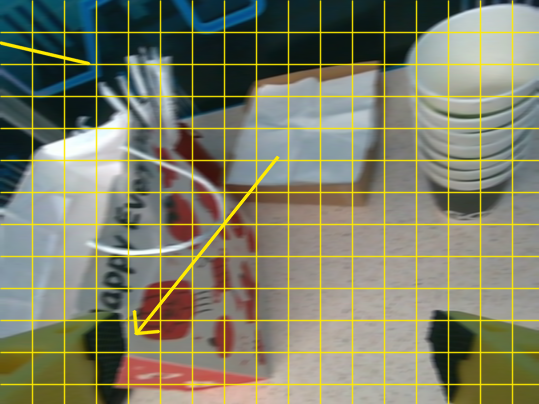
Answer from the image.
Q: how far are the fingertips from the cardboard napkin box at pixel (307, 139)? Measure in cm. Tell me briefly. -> 40.3 centimeters, roughly.
